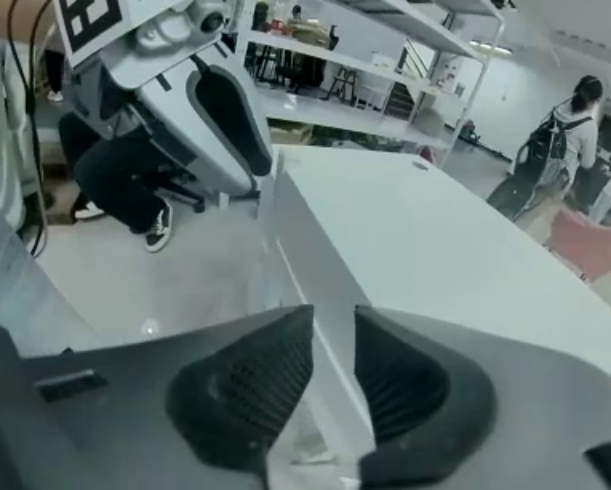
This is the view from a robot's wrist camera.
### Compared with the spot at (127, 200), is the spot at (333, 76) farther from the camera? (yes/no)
Yes

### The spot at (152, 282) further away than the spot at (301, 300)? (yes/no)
Yes

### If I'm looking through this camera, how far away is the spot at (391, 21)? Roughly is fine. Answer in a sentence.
The spot at (391, 21) is at a depth of 130 cm.

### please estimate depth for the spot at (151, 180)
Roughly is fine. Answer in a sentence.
The distance between the lens and the spot at (151, 180) is 132 cm.

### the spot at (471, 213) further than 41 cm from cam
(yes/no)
Yes

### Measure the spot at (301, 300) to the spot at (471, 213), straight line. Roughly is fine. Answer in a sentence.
The distance from the spot at (301, 300) to the spot at (471, 213) is 50 cm.

